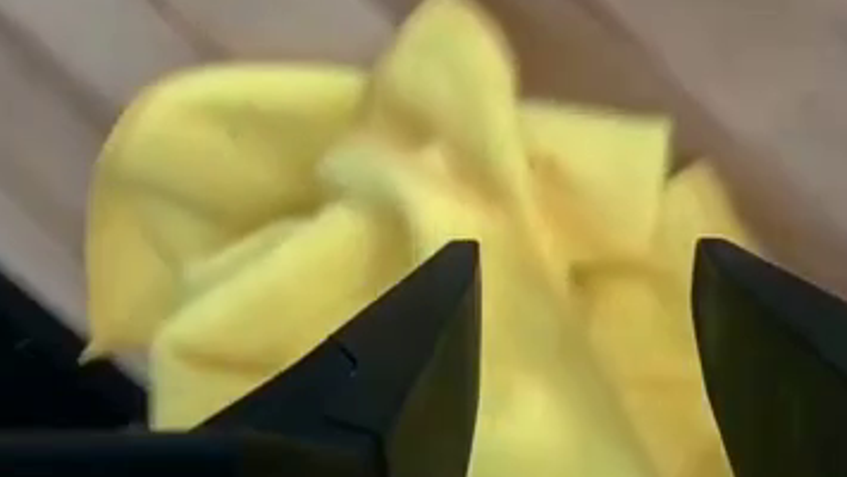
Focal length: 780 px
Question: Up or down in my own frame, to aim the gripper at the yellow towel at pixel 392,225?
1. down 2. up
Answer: 1

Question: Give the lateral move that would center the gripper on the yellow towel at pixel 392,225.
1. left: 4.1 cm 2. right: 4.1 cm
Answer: 1

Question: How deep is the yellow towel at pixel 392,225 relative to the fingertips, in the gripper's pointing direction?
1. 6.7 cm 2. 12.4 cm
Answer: 1

